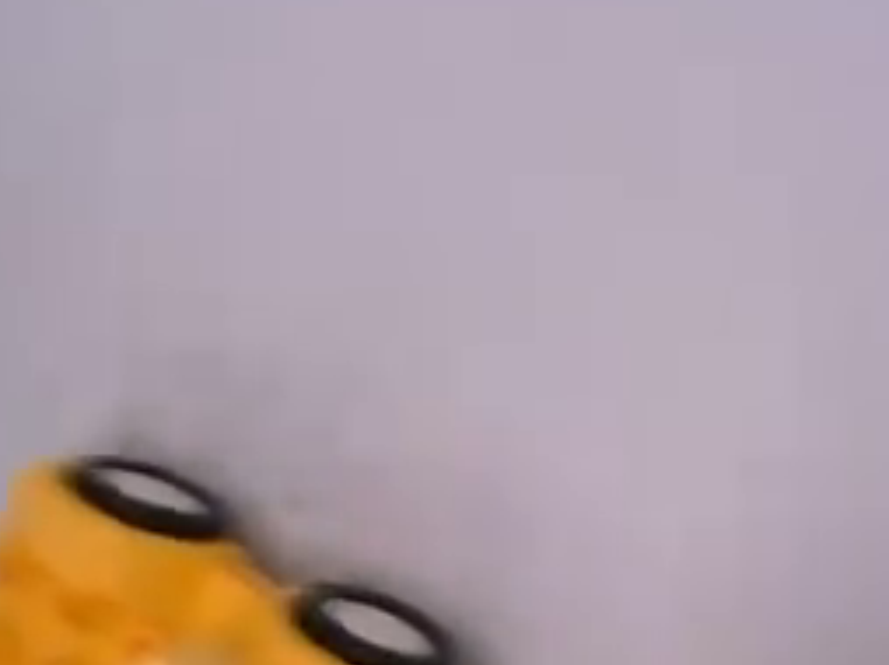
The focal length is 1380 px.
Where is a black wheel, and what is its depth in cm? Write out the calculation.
Location: (372, 631)
Edge pixels: (294, 600), (453, 664)
Apparent size = √((453 − 294)² + (664 − 600)²) = 171 px
True size ≈ 2.7 cm
Distance = focal length × true size ÷ apparent size = 1380 × 2.7 ÷ 171 = 21.8 cm
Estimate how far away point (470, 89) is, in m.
0.22
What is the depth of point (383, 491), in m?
0.23
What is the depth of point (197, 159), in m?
0.24
